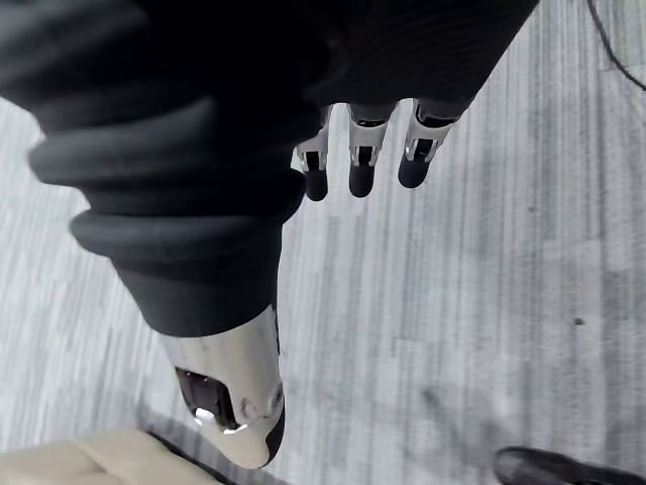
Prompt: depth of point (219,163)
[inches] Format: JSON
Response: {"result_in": 1.9}

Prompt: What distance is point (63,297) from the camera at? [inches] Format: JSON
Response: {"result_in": 54.7}

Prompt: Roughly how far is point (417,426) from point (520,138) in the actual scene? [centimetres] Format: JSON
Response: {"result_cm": 50.0}

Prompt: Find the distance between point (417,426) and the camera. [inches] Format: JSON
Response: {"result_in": 20.1}

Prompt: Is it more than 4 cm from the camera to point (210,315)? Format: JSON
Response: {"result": true}

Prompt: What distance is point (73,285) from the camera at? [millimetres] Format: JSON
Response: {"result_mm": 1349}

